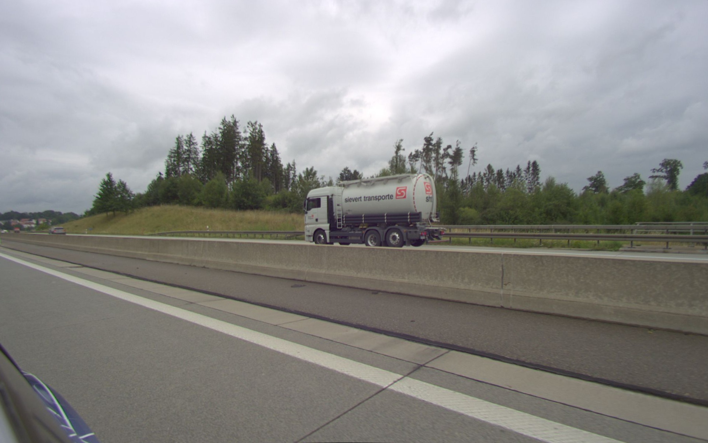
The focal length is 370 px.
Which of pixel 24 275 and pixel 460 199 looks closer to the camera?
pixel 24 275

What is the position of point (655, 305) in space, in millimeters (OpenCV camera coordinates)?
(4079, 1097, 4893)

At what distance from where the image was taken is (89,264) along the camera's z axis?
14.7 metres

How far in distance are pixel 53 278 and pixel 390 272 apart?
1005 cm

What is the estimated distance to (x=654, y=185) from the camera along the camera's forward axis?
6939 centimetres

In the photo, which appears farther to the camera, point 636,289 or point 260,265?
point 260,265

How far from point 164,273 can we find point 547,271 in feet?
34.7

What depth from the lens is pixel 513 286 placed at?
239 inches

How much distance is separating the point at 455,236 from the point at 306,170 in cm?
4571

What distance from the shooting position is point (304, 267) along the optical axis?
30.7 feet

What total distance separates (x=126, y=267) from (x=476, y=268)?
1242 cm

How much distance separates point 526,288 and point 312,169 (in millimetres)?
54980

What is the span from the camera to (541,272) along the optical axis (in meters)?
5.82

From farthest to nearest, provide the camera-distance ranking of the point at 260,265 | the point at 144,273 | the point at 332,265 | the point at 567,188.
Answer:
the point at 567,188
the point at 144,273
the point at 260,265
the point at 332,265

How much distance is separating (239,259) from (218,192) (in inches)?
2671

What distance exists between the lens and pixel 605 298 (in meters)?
5.28

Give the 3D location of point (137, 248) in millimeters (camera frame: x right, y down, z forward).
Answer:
(-9480, 1221, 16520)

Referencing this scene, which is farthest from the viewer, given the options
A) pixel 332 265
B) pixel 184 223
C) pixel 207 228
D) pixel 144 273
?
pixel 184 223

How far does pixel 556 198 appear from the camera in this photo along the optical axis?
4081 centimetres

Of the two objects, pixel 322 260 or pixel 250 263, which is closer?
pixel 322 260

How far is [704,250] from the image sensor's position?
1584cm

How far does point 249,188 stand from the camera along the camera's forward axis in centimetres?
6589

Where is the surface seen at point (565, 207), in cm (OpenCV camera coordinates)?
(2326, -135, 3941)
